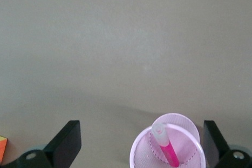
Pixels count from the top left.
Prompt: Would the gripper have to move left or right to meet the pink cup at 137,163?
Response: left

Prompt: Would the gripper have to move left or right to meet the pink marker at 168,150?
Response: right

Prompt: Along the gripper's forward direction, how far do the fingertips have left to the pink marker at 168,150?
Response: 10 centimetres

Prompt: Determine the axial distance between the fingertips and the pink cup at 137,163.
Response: 10 centimetres

